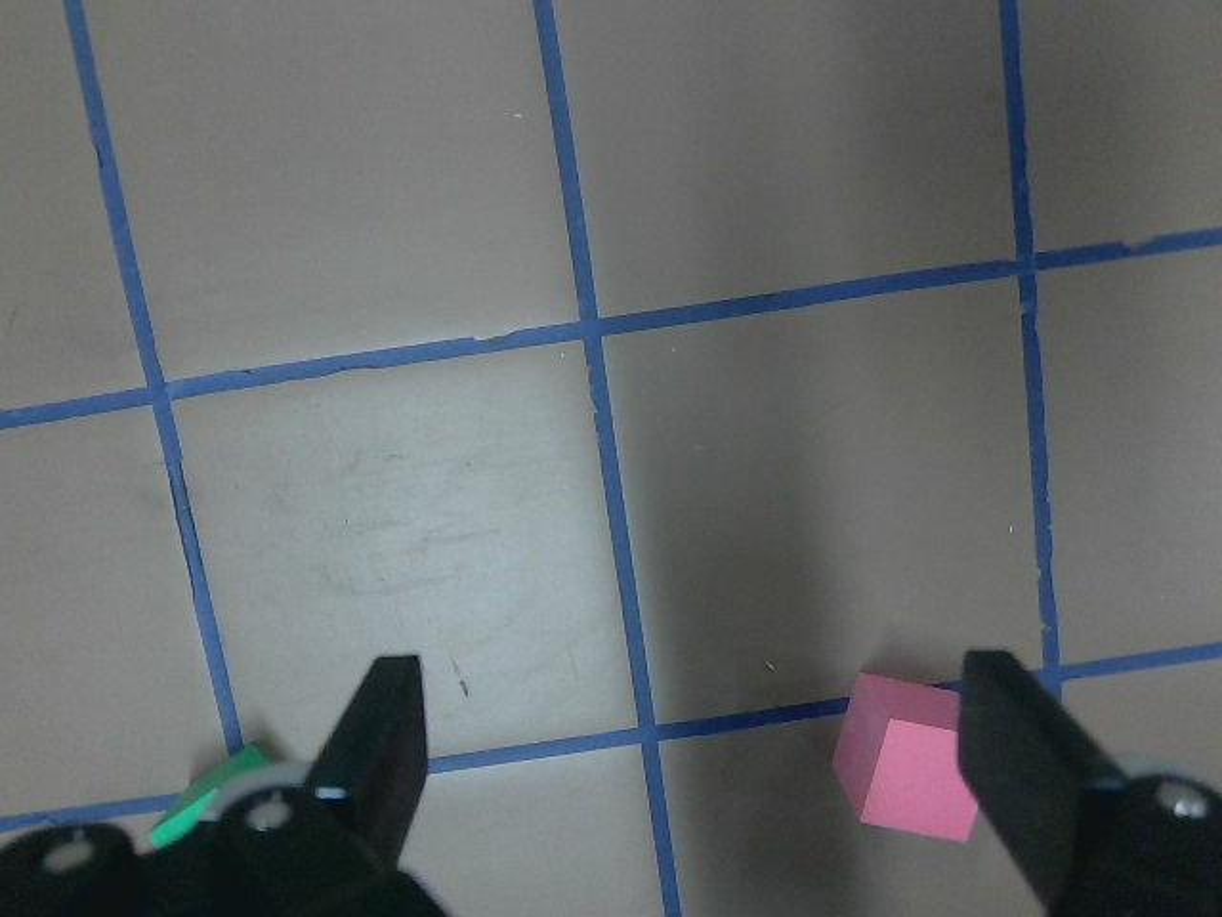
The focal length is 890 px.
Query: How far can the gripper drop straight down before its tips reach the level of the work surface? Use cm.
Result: About 33.6 cm
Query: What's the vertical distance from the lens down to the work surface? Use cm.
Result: About 48.6 cm
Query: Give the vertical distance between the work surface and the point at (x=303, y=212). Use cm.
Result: About 0.0 cm
